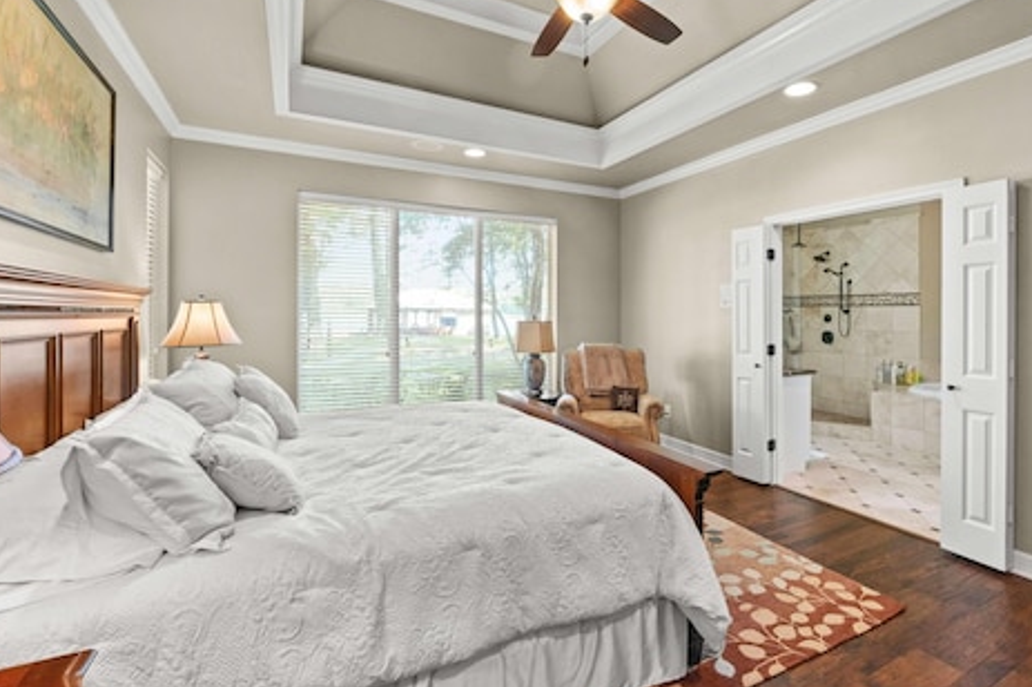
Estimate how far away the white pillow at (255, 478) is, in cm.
166.1
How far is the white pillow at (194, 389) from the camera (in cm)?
231.4
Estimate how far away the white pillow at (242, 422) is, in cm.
227.3
